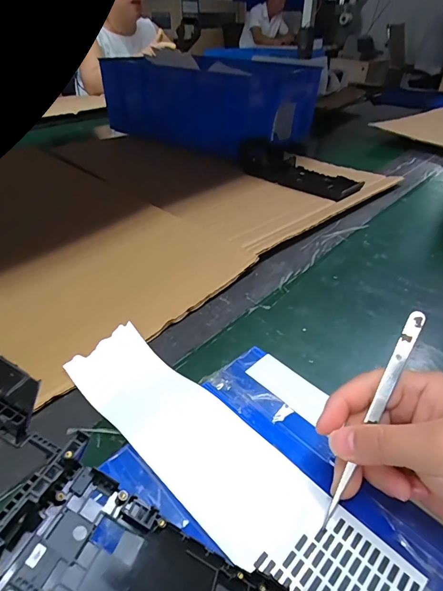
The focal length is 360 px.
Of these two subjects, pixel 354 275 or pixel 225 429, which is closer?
pixel 225 429

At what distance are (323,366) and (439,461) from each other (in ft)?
0.461

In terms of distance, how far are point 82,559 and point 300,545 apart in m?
0.119

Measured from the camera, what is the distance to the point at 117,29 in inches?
59.71

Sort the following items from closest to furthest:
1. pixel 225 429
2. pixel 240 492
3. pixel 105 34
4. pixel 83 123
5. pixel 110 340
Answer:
pixel 240 492 → pixel 225 429 → pixel 110 340 → pixel 83 123 → pixel 105 34

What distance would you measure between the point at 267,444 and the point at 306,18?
77.46 inches

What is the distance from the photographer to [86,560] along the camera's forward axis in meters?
0.132

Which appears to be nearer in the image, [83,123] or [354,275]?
[354,275]

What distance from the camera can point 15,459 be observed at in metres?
0.241

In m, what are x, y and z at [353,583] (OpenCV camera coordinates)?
(0.066, 0.145, 0.184)

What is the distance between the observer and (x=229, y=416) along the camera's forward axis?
10.04 inches

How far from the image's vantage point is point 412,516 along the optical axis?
0.211 metres

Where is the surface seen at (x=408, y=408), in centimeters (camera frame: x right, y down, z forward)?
(10.4, 6.3, 20.3)

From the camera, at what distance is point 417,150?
0.806 m

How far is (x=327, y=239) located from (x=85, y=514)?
41.4 cm

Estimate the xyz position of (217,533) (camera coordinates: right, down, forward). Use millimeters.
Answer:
(-2, 130, 198)

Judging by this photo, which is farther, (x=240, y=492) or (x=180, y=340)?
(x=180, y=340)

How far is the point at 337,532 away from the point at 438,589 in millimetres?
53

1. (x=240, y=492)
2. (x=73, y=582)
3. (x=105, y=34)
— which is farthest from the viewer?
(x=105, y=34)

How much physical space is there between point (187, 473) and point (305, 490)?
2.81 inches

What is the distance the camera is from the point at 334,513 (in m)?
0.208

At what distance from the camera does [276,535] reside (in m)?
0.199

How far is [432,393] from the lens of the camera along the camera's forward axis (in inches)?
7.80
